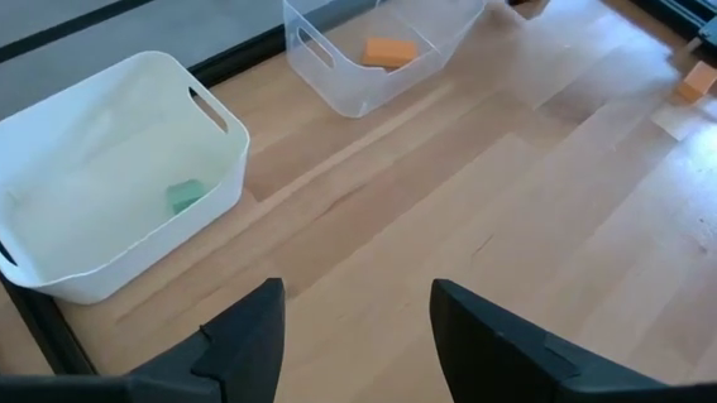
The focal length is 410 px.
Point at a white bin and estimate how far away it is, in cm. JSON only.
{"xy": [98, 177], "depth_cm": 36.5}
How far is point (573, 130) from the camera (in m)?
0.49
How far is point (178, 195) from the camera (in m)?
0.37
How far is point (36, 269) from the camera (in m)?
0.32
